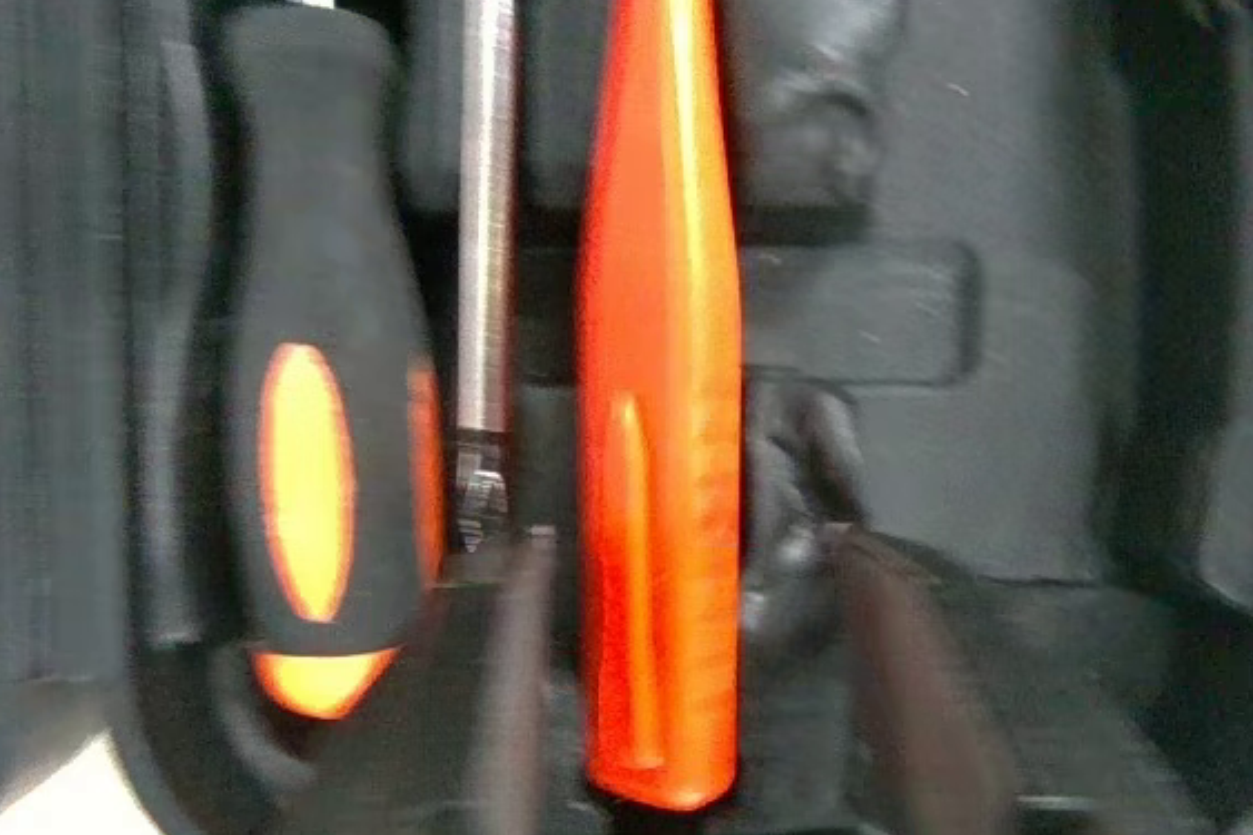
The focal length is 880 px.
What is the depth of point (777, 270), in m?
0.12
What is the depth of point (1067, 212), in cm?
11.6
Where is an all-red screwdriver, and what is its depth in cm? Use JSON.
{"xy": [664, 375], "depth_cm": 10.0}
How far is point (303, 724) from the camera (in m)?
0.11
